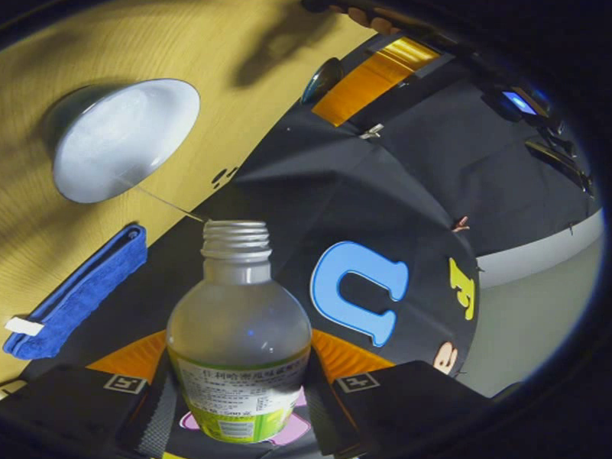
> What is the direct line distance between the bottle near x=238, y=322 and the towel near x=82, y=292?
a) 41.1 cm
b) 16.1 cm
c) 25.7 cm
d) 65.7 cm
c
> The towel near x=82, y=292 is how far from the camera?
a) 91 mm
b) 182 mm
b
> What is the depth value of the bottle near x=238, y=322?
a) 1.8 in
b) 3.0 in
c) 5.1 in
b
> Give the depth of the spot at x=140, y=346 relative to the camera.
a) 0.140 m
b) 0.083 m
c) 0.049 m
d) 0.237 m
b
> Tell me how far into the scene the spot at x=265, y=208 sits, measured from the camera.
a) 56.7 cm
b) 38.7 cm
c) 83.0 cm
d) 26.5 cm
a
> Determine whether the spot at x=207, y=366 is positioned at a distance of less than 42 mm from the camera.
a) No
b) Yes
a
